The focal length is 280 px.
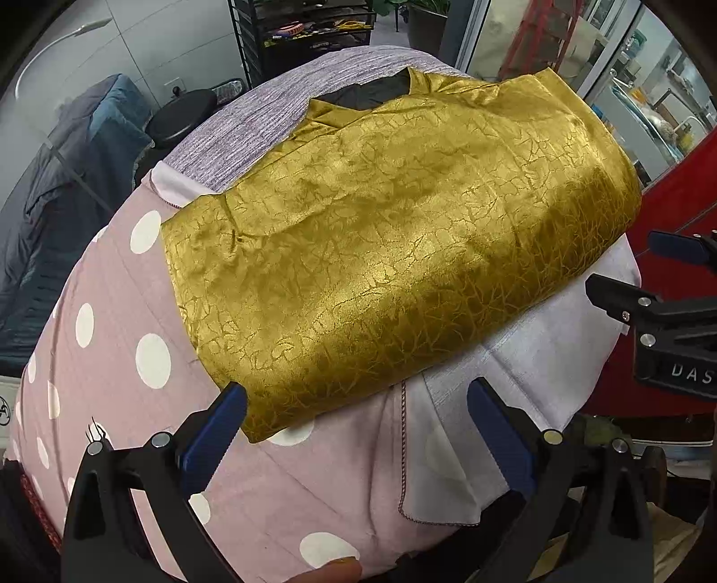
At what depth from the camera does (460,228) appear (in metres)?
0.190

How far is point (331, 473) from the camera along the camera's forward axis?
0.252 metres

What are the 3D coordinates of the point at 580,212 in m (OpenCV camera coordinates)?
(0.209, -0.085, 0.185)

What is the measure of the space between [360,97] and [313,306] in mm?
280

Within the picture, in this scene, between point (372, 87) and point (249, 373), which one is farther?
point (372, 87)

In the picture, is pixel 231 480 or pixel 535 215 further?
pixel 231 480

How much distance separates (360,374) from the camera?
19.1 cm

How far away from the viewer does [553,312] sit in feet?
0.888

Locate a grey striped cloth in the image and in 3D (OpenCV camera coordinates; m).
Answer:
[278,112], at (-0.121, -0.289, 0.333)

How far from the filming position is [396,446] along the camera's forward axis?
257 millimetres

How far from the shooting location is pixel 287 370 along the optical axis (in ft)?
0.605

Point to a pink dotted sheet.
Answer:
(112, 323)

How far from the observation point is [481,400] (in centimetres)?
10.0

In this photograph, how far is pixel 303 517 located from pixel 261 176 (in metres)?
0.370

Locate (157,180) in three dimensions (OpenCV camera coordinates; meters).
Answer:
(-0.326, -0.199, 0.326)

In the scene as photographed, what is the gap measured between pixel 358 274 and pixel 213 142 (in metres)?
0.360

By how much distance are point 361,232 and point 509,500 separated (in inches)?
13.44

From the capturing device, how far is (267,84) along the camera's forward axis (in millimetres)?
361

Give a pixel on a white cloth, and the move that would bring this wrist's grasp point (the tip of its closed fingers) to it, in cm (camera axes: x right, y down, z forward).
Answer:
(537,359), offset (20.8, 3.1, 13.3)

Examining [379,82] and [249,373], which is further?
[379,82]
